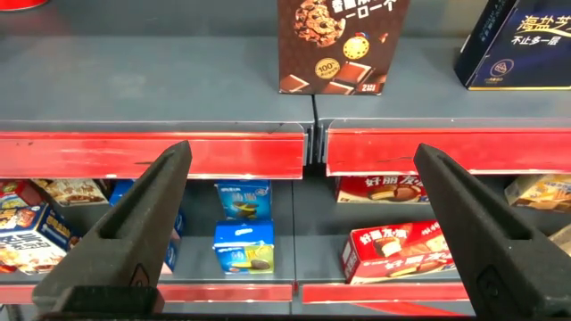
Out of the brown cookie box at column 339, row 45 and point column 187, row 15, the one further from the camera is point column 187, row 15.
